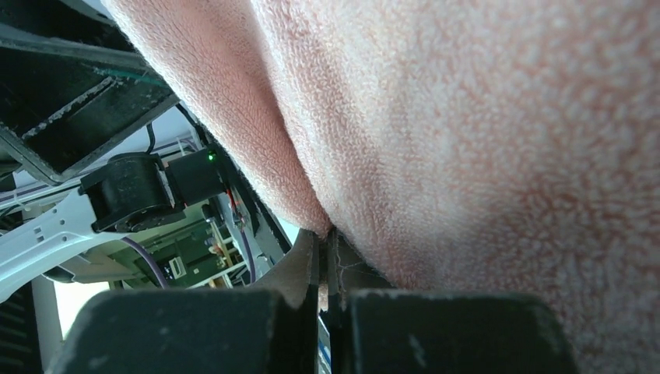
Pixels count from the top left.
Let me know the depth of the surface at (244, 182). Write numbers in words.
Four hundred three millimetres
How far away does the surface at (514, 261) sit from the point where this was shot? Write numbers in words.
Seventy-nine millimetres
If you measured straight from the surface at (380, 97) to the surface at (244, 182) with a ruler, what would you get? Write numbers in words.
Three hundred thirty-three millimetres
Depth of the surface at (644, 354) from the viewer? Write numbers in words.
Sixty-six millimetres
